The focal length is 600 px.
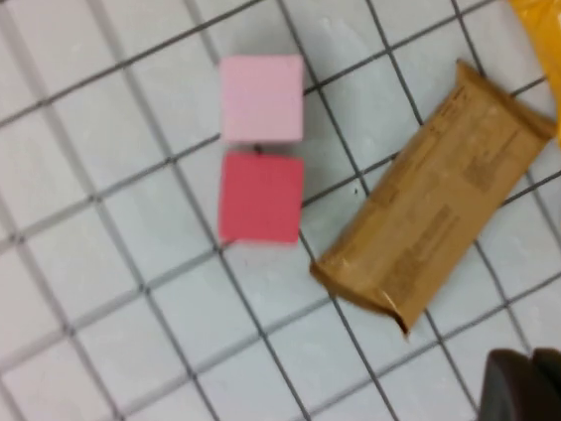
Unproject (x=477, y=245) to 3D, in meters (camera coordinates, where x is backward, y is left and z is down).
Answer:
(-0.309, -0.101, 0.018)

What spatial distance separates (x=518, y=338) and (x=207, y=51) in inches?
8.49

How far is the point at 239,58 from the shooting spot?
267 millimetres

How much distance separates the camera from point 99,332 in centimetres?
28.9

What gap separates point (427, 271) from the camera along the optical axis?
29.5 centimetres

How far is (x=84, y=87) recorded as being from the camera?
0.284 meters

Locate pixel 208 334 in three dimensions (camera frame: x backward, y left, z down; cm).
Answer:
(-29.5, 3.6, 6.1)

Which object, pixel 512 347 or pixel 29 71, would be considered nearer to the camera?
pixel 29 71

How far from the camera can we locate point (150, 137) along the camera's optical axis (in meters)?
0.288

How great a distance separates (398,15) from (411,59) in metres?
0.022

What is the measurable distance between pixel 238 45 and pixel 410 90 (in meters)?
0.088

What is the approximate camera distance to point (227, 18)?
0.962 ft

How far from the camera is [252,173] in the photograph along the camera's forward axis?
0.870 feet

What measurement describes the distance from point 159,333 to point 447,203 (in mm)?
154

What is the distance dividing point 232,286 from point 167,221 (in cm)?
4.5

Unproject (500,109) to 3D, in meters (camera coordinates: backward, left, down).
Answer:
(-0.300, -0.109, -0.050)

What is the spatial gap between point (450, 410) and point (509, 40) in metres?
0.192

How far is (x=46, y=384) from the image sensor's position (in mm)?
288

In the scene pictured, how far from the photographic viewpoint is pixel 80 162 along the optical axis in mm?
284
